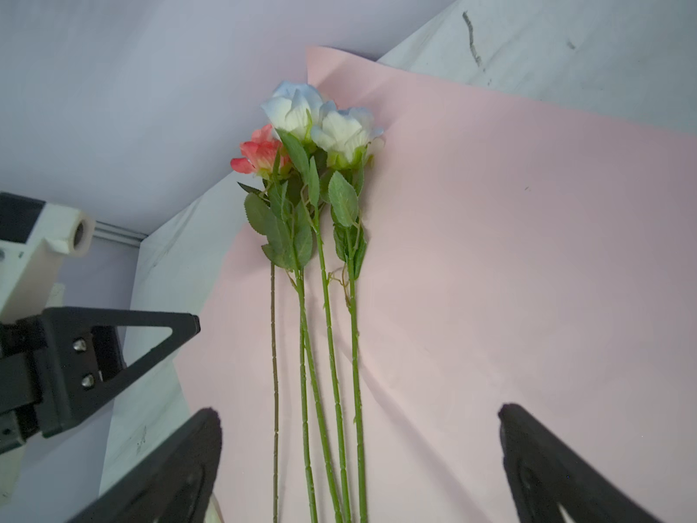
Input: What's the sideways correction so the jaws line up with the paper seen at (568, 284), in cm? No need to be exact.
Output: 15 cm right, more or less.
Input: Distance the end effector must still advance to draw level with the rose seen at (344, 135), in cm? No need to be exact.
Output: Approximately 25 cm.
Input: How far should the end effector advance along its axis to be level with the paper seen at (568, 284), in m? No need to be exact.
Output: Close to 0.11 m.
